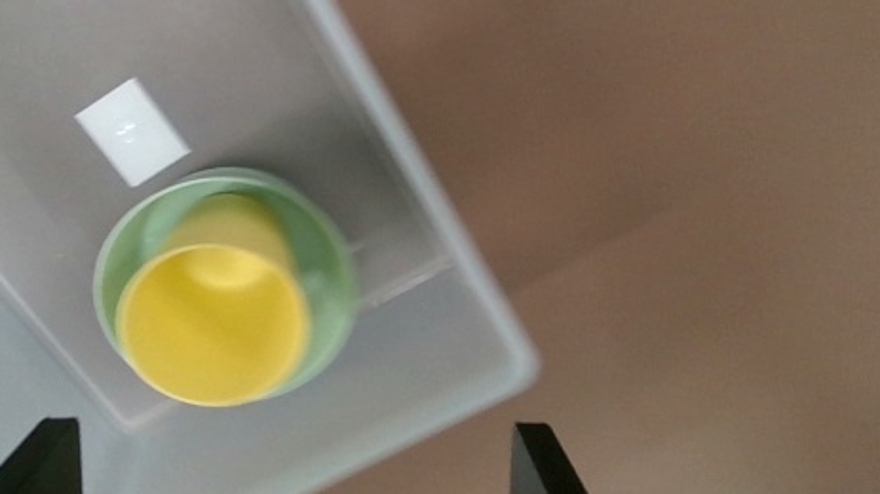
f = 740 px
Please say if the cup is on the left or right of the tool.
Answer: left
Before grasping the small white label, does the gripper need to go left?
Answer: yep
How much more must the gripper move forward for its fingers to be level with the small white label (mm)? Digits only.
Answer: 200
